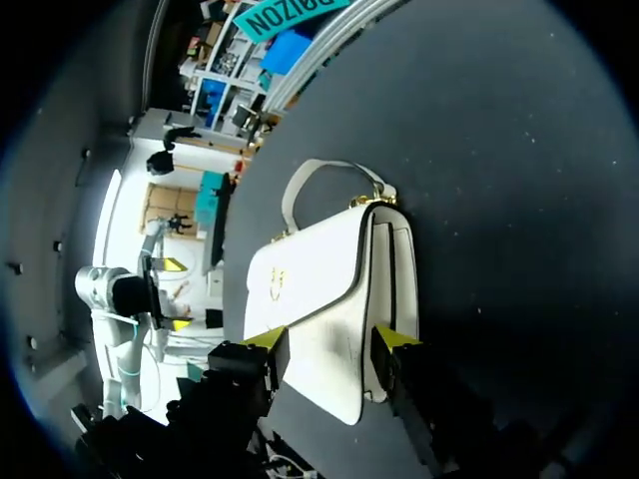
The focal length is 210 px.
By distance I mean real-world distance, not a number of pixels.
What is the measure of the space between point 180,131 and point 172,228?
88.15 inches

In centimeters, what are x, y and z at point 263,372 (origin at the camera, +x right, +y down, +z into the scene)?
(-2.4, 4.5, 6.5)

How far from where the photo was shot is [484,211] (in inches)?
3.93

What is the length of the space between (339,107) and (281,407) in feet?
1.541

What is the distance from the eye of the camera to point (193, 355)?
4.585 feet

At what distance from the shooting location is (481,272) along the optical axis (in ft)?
0.324

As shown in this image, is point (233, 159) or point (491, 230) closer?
point (491, 230)

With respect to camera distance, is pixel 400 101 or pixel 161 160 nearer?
pixel 400 101

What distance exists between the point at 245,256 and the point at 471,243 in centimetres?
48.0

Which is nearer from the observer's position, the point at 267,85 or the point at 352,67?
the point at 352,67

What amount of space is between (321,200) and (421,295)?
15.8cm

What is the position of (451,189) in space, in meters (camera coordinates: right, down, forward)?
(0.080, -0.039, 0.119)

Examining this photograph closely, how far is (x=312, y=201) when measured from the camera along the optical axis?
0.846 ft

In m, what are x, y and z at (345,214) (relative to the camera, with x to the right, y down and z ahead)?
(0.010, -0.021, 0.130)

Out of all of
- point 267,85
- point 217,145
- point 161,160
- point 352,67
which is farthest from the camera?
point 217,145

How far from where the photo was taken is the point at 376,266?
0.394 ft

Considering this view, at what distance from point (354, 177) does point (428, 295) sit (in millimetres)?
131

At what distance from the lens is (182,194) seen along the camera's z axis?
2.654 meters

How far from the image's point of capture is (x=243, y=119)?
68.34 inches

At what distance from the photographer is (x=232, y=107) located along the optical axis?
7.852 ft

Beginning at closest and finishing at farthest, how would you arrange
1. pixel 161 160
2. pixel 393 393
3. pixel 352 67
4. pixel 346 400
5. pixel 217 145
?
pixel 393 393 → pixel 346 400 → pixel 352 67 → pixel 161 160 → pixel 217 145

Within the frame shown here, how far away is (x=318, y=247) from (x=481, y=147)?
0.131m

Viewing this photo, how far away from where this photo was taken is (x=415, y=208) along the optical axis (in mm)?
141
